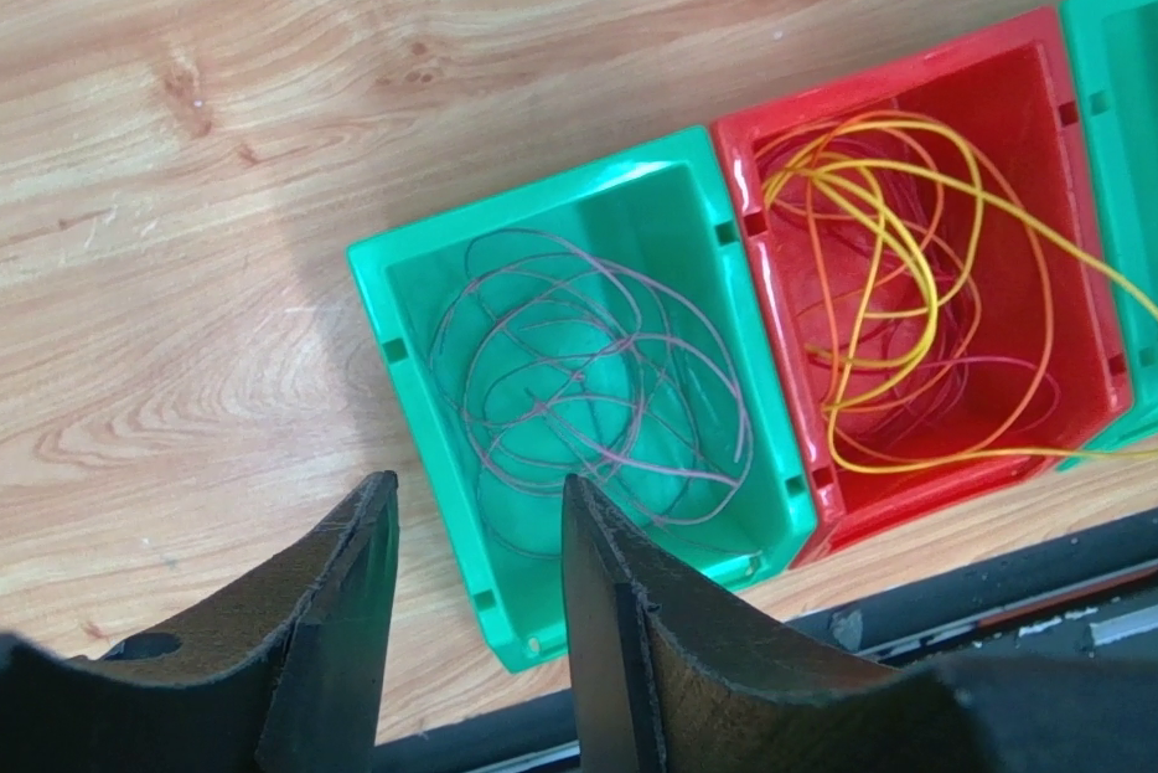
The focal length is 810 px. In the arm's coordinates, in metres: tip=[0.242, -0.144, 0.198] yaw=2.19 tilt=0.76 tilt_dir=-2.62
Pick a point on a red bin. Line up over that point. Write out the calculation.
Red bin: pixel (987, 83)
Spot straight below the gripper: (442, 389)
Gap right in the image ≈ 0.192 m
Gap up in the image ≈ 0.114 m
Image right, in the arm's axes = (cos(yaw), sin(yaw)) = (cos(2.19), sin(2.19)) = (-0.580, 0.814)
Image up, in the arm's axes = (-sin(yaw), cos(yaw)) = (-0.814, -0.580)
Move = gap right · image right + gap up · image up = 0.192 · (-0.580, 0.814) + 0.114 · (-0.814, -0.580) = (-0.204, 0.090) m
Target = tip + move = (0.242, -0.144) + (-0.204, 0.090) = (0.038, -0.054) m
Length of the move = √((-0.204)² + 0.090²) = 0.223 m
Lined up already (within 0.02 m)? 0.223 ≥ 0.02, so no
